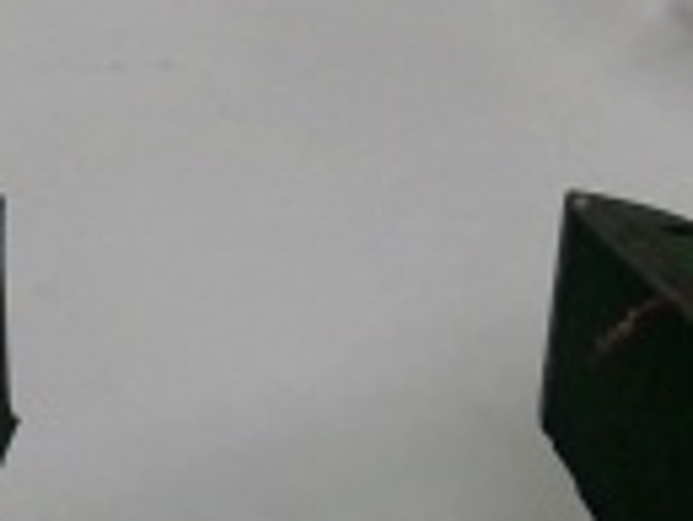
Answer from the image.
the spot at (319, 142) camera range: 305 mm
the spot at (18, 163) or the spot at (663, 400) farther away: the spot at (18, 163)
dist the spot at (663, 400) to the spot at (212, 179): 209 mm
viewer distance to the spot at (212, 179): 289 mm
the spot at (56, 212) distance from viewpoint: 275 mm
